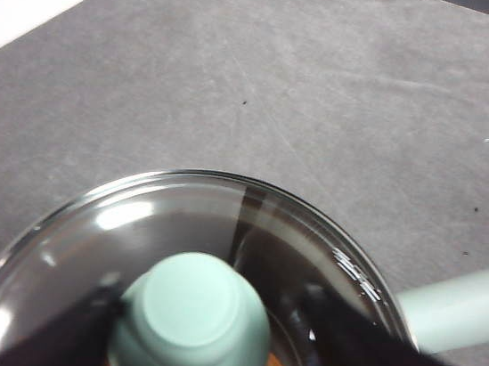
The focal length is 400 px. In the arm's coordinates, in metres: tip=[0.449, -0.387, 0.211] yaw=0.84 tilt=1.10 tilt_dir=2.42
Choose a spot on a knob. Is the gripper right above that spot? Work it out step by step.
Knob: pixel (191, 322)
Where the gripper would land: (213, 290)
Error right in the picture: about -0.007 m
Error up in the picture: about -0.017 m
Picture right, in the arm's axes = (cos(yaw), sin(yaw)) = (cos(0.84), sin(0.84)) = (0.667, 0.745)
Picture up, in the arm's axes = (-sin(yaw), cos(yaw)) = (-0.745, 0.667)
Move = error right * picture right + error up * picture up = -0.007 * (0.667, 0.745) + (-0.017) * (-0.745, 0.667) = (0.008, -0.017) m
New position = tip + move = (0.449, -0.387) + (0.008, -0.017) = (0.457, -0.404) m
Length of the move = sqrt(0.008^2 + (-0.017)^2) = 0.019 m
Lined up (within 0.02 m)? 0.019 < 0.02, so yes
